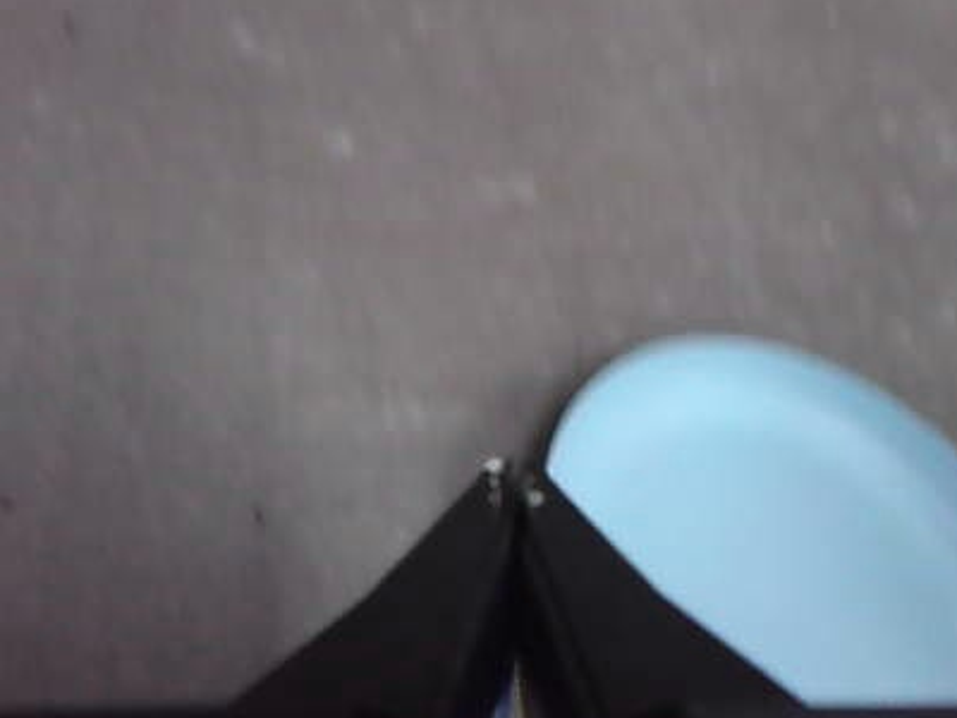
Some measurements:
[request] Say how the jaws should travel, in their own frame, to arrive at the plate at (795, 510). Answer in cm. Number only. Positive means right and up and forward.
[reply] 10.9, -15.9, 24.7
